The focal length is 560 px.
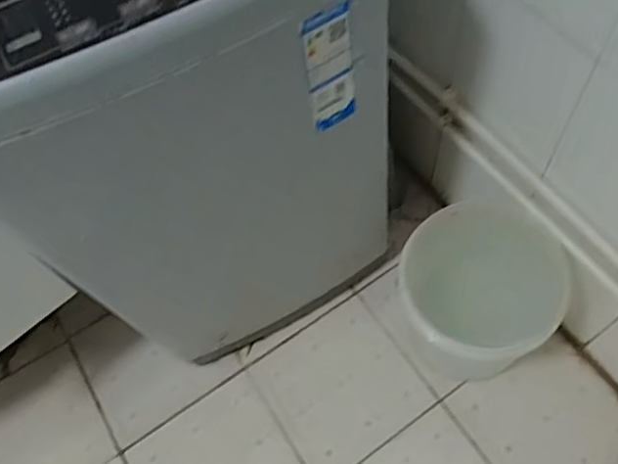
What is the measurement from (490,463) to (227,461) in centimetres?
51.6

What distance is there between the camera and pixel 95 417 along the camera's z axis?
1.201 metres

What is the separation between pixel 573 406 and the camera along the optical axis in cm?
107.0

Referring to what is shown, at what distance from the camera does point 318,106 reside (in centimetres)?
69.8

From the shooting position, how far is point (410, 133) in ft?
4.342

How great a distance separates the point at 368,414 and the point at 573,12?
2.661 ft

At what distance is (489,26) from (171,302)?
0.806 metres

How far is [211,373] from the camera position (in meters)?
1.224

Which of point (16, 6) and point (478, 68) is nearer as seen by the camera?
point (16, 6)

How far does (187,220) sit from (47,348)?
1.734 ft

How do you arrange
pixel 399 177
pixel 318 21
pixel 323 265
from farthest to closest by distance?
pixel 399 177 → pixel 323 265 → pixel 318 21

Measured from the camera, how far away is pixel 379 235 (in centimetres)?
119.9

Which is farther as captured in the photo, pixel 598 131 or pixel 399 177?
pixel 399 177

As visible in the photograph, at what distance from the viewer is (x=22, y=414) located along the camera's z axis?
1239 millimetres

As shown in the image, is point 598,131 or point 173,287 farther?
point 173,287

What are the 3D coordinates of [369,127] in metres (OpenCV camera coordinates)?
(0.120, -0.207, 1.111)

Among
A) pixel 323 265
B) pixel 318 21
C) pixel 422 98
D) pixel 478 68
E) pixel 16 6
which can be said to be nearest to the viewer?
pixel 16 6

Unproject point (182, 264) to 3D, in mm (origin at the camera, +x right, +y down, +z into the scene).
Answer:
(-260, 67, 1173)

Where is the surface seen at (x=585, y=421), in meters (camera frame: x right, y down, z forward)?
(0.532, 0.365, 1.050)

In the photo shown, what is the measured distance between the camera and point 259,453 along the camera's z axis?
113.0 cm

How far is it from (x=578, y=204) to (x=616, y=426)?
46.6cm

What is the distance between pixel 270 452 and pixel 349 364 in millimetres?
234

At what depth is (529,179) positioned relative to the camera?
37.96 inches
